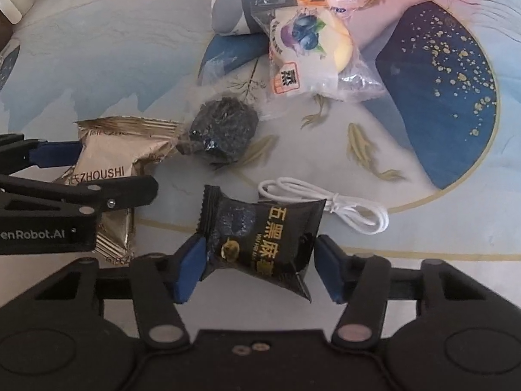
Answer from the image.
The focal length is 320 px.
Planning a pinch grasp on the black snack packet at (221,132): how wide is it in cm? Return JSON. -> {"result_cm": 3.8}
